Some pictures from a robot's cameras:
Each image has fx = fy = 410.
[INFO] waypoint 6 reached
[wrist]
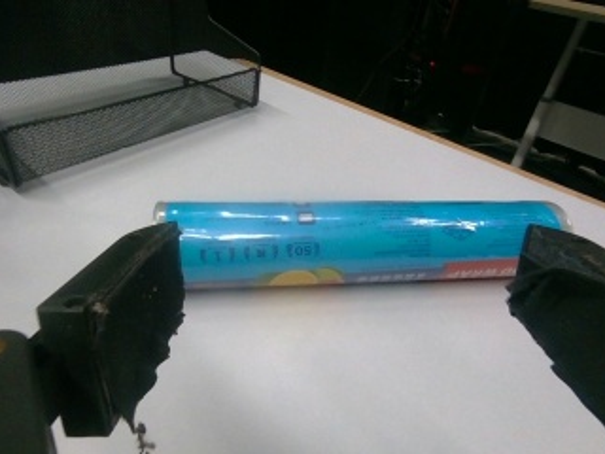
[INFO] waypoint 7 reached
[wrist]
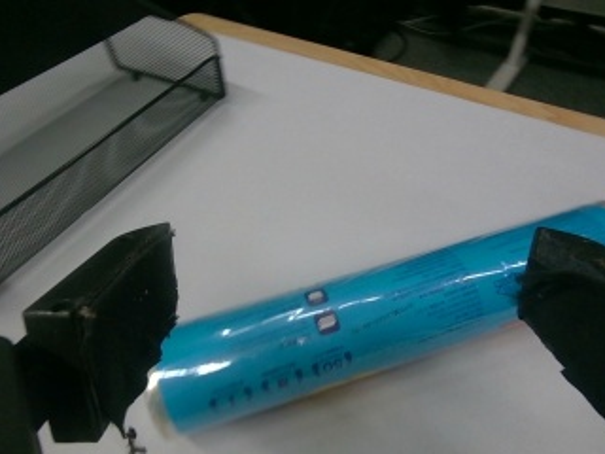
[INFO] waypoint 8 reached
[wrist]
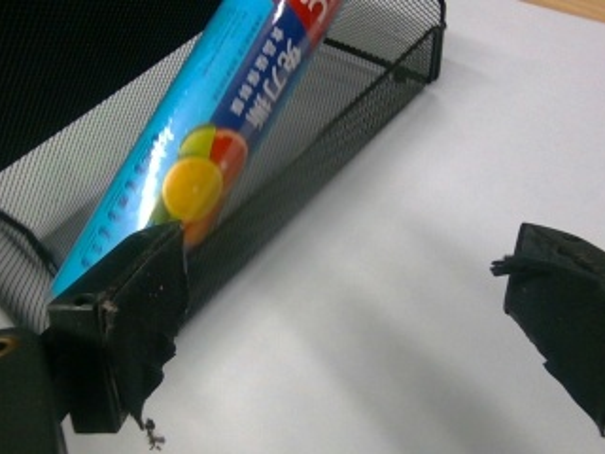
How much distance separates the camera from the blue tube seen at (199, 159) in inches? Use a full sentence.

From where the picture was taken, the blue tube seen at (199, 159) is about 8.3 in away.

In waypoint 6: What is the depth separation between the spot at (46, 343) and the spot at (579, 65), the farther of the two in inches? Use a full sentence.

The camera's distance to the spot at (579, 65) is greater than its distance to the spot at (46, 343) by 62.6 in.

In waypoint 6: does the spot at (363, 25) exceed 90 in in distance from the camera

No.

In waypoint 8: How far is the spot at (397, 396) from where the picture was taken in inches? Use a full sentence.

From the look of it, the spot at (397, 396) is 8.3 in from the camera.

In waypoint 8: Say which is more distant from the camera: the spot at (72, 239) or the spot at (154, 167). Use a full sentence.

Ranking the spot at (72, 239) and the spot at (154, 167) by depth, the farther comes out as the spot at (72, 239).

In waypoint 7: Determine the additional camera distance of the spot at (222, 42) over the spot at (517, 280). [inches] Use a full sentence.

Relative to the spot at (517, 280), the spot at (222, 42) is further back by 12.8 in.

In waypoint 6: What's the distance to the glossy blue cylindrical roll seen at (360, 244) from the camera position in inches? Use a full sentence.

In camera coordinates, the glossy blue cylindrical roll seen at (360, 244) has a depth of 10.8 in.

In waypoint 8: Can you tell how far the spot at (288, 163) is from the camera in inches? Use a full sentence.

The distance from the camera to the spot at (288, 163) is 9.4 in.

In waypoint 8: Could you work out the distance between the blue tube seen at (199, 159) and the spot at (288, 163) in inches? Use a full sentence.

The actual distance between the blue tube seen at (199, 159) and the spot at (288, 163) is close to 2.1 in.

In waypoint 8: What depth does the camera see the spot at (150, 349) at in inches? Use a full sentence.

The depth of the spot at (150, 349) is 3.0 in.

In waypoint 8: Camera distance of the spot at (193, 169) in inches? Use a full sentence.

The estimated depth of the spot at (193, 169) from the camera is 8.3 in.

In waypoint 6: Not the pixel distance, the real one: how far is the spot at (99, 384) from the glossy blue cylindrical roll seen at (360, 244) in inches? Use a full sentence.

The 3D distance between the spot at (99, 384) and the glossy blue cylindrical roll seen at (360, 244) comes to 8.8 in.

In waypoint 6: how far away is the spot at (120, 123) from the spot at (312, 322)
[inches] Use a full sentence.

The real-world distance between the spot at (312, 322) and the spot at (120, 123) is approximately 10.7 in.

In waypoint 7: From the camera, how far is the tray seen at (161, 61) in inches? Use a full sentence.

The tray seen at (161, 61) has a depth from the camera of 18.3 in.

